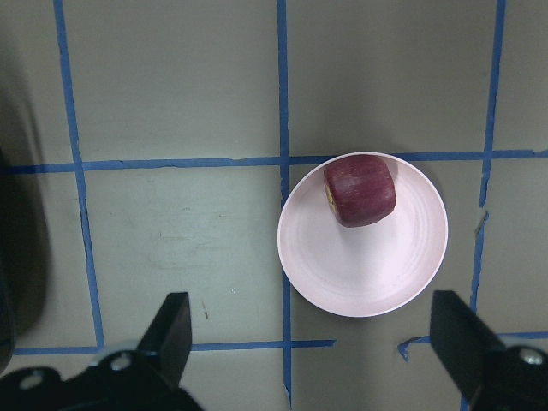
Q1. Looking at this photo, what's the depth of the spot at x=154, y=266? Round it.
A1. 49 cm

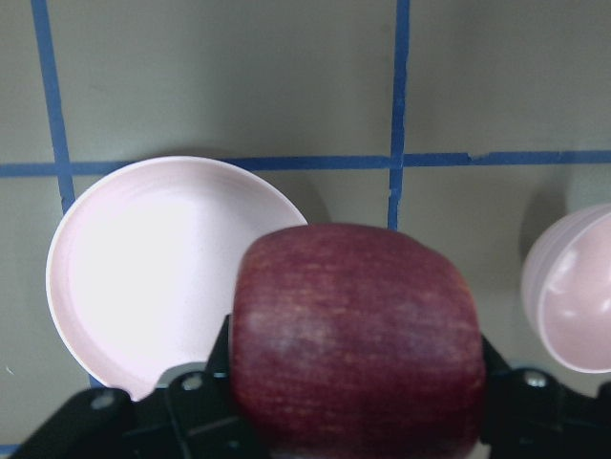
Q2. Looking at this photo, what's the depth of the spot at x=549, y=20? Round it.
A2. 32 cm

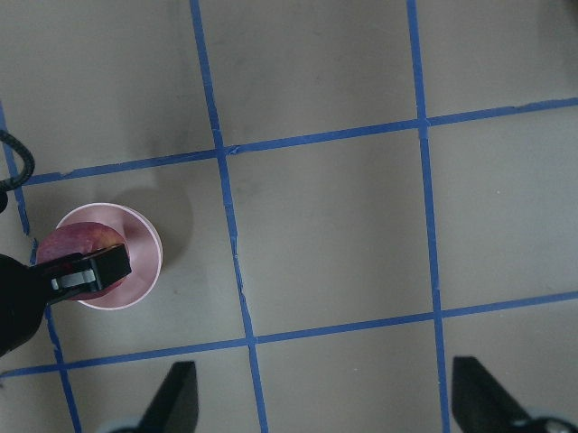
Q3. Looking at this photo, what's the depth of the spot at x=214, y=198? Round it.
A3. 50 cm

